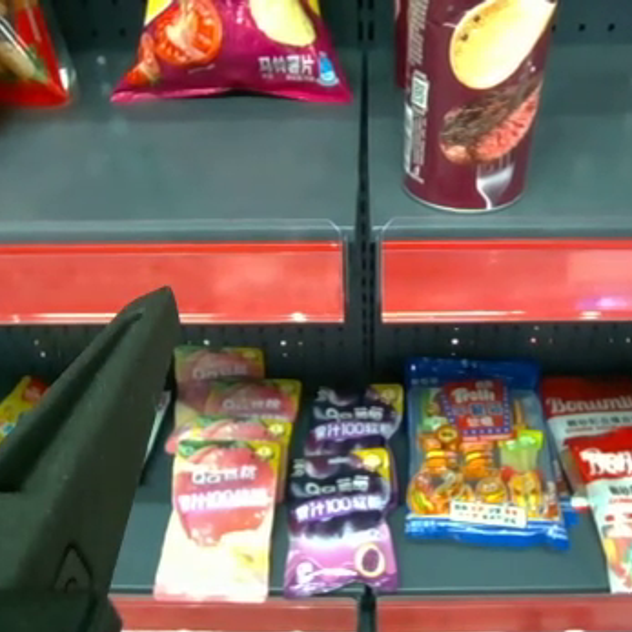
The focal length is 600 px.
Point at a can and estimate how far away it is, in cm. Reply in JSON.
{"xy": [479, 39], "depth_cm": 24.5}
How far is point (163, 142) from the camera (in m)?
0.364
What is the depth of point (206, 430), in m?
0.647
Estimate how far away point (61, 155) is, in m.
0.352
